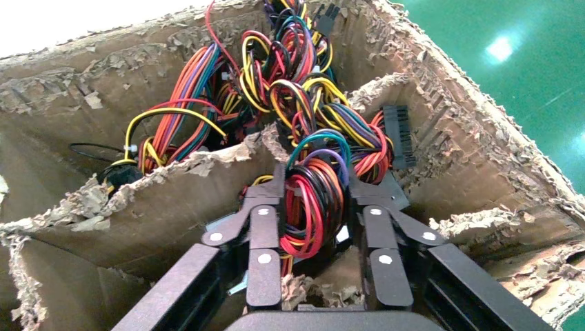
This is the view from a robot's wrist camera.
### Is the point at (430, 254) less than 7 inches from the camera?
yes

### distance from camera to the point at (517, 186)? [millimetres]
I'd estimate 187 millimetres.

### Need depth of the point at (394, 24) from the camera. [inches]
I'd estimate 9.1 inches.

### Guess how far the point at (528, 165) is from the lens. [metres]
It's about 0.178 metres away.

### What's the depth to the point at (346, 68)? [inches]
I'd say 11.7 inches.

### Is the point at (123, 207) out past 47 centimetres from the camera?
no

